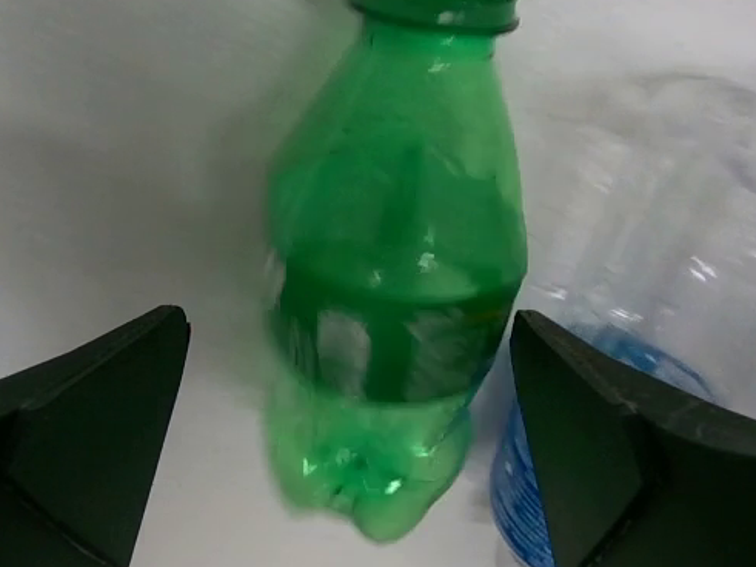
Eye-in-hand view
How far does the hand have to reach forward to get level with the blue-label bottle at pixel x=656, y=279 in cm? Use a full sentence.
The approach-axis offset between the TCP and the blue-label bottle at pixel x=656, y=279 is 4.7 cm.
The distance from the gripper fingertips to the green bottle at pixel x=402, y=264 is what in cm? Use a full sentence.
From the end effector fingertips to the green bottle at pixel x=402, y=264 it is 3.6 cm.
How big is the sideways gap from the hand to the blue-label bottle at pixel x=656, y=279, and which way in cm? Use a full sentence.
Lining my fingers up with the blue-label bottle at pixel x=656, y=279 takes a sideways move of 10.8 cm to the right.
